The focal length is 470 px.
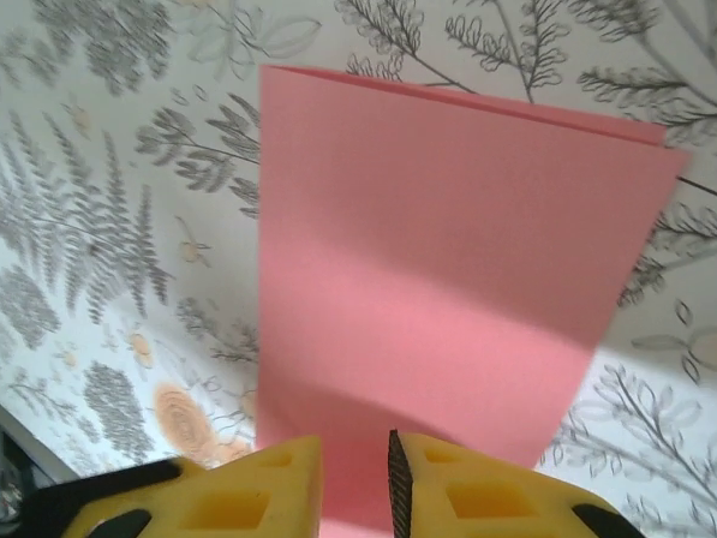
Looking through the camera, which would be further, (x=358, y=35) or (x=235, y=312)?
(x=235, y=312)

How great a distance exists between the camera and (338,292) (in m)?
0.142

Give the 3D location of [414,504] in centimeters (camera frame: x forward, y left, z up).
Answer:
(6.5, -0.8, -3.3)

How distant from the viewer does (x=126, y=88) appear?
0.550 ft

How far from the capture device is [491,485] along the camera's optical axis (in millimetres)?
70

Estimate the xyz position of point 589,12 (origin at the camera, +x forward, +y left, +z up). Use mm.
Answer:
(90, -44, 49)

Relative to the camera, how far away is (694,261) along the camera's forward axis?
9.3cm

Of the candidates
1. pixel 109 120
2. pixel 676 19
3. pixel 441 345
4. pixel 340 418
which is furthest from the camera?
pixel 109 120

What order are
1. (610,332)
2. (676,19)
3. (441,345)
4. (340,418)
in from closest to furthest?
(676,19)
(610,332)
(441,345)
(340,418)

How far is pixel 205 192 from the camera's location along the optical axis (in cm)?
16.2

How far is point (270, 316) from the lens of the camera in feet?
0.530

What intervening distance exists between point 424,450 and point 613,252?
5.9 cm

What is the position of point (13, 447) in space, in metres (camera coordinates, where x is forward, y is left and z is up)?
(0.364, 0.275, -0.142)

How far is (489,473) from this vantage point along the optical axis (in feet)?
0.233

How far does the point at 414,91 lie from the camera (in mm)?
113

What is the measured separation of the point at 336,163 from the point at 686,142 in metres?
0.079

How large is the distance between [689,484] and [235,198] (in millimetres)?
145

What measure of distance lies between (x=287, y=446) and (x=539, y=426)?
0.071m

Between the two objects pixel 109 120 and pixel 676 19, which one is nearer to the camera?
pixel 676 19

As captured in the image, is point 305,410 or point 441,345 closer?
point 441,345

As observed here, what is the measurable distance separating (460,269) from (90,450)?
27.8 cm

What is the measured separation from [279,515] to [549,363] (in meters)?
0.079

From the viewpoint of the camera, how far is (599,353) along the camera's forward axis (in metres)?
0.108
